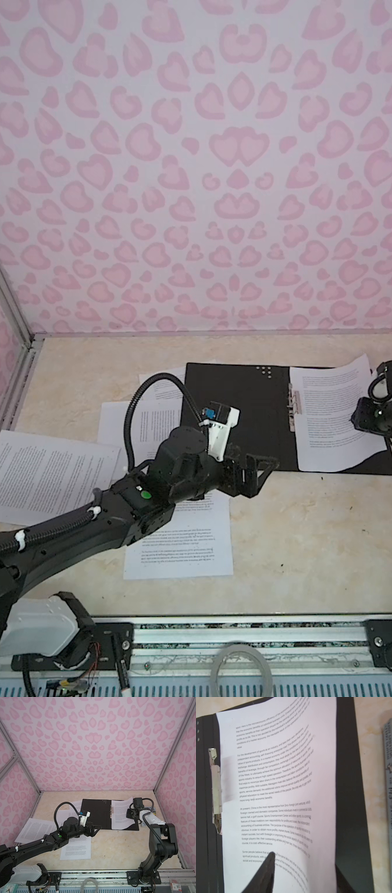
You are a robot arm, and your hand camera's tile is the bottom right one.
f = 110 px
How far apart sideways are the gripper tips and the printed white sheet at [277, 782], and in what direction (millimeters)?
27 millimeters left, approximately.
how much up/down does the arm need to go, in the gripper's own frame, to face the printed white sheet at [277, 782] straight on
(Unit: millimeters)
29 millimeters up in the tool frame.
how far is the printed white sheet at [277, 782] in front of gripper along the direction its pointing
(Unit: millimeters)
The printed white sheet at [277, 782] is 95 millimeters ahead.
